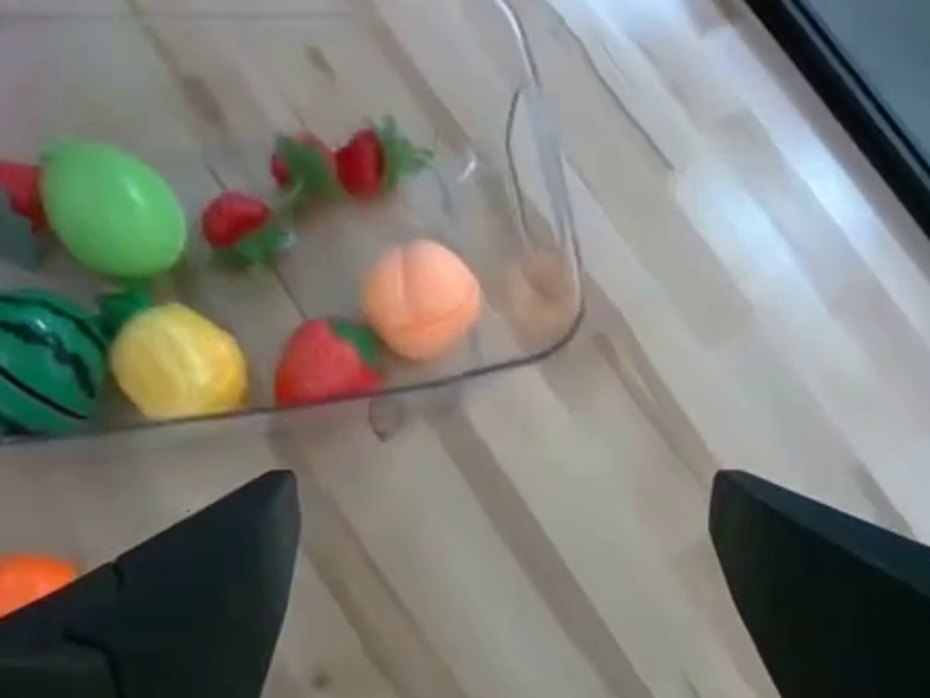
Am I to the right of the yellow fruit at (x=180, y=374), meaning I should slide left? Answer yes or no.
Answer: yes
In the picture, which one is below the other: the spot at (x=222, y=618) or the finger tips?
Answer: the spot at (x=222, y=618)
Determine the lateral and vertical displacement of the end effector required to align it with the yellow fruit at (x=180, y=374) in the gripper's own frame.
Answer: 0.122 m left, 0.037 m down
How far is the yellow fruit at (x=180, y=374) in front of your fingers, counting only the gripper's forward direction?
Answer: 0.161 m
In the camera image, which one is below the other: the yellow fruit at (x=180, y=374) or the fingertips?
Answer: the fingertips
